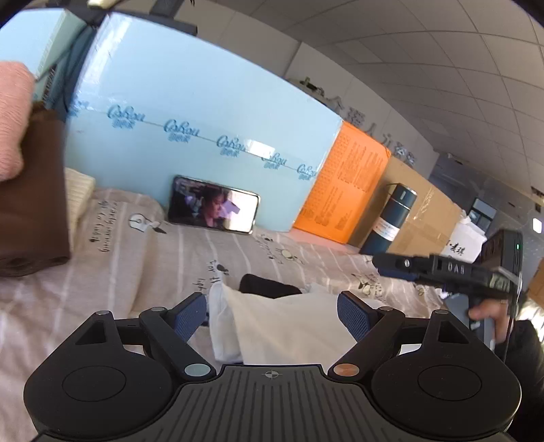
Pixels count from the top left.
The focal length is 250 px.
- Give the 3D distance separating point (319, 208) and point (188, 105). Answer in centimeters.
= 39.8
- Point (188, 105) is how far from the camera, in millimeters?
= 317
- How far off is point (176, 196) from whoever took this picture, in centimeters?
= 36.6
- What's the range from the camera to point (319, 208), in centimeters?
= 61.5
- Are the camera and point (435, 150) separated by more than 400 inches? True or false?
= false
